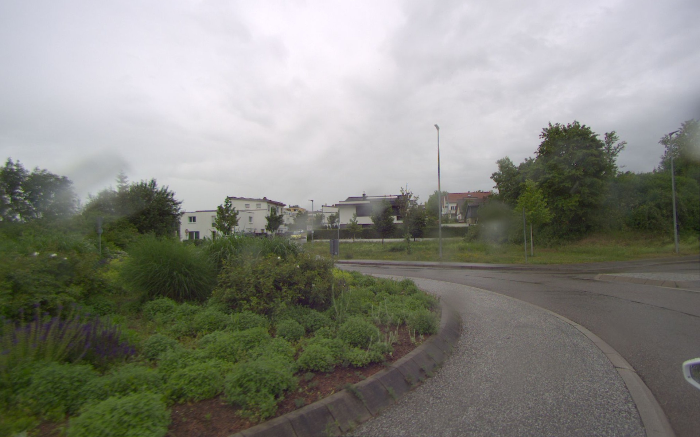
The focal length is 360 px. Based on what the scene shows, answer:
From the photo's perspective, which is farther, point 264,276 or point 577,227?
point 577,227

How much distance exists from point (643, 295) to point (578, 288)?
5.15 ft

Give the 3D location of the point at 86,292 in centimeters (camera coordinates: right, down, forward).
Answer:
(-403, 104, 545)

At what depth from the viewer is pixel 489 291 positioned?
9324 millimetres

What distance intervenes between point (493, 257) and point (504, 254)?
8.81 ft

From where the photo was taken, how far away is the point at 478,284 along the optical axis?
1111cm

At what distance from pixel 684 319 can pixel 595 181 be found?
2795 centimetres

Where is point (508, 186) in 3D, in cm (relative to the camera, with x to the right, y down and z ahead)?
(1988, -428, 4592)

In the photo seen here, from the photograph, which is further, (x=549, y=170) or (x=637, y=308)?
(x=549, y=170)

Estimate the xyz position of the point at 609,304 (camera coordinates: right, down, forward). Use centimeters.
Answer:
(565, 176, 790)

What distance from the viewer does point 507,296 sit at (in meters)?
8.59

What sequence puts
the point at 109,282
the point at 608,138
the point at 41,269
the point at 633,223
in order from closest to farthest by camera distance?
the point at 41,269
the point at 109,282
the point at 633,223
the point at 608,138

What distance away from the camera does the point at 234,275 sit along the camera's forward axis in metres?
5.38

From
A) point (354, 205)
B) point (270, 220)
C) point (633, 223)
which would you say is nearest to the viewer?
point (633, 223)

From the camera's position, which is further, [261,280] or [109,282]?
[109,282]

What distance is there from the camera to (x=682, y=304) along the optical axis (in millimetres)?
7885

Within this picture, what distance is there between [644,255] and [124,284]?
28.6m

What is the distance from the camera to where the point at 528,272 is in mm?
15205

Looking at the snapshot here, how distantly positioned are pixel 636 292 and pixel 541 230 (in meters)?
24.7

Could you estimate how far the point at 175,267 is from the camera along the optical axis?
6.19 m

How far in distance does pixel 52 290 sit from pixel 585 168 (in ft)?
115

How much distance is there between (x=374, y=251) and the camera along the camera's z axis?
95.6 ft

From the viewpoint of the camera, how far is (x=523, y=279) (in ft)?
40.3
